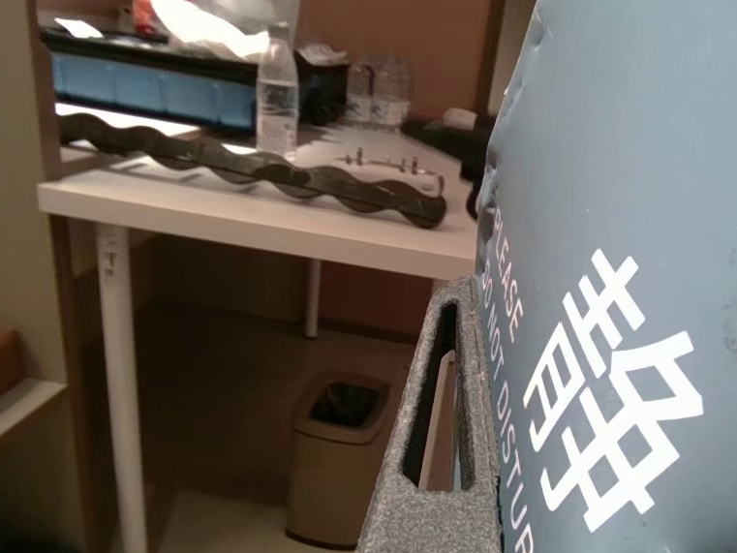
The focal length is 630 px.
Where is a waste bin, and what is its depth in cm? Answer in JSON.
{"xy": [340, 417], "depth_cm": 129.6}
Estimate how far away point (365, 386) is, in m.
1.321
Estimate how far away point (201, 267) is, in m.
2.108
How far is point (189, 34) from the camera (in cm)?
113.0
